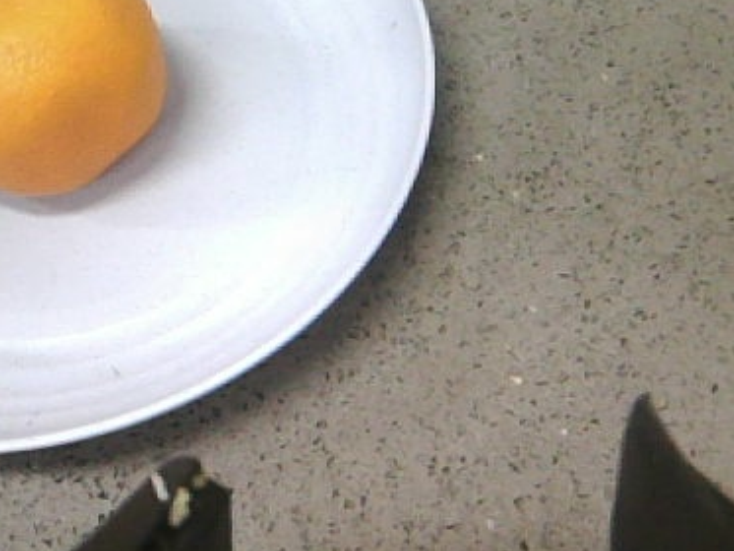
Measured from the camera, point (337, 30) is twelve inches away.
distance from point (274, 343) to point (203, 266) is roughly two inches
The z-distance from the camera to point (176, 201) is eleven inches.
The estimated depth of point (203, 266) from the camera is eleven inches.
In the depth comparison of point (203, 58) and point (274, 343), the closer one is point (274, 343).
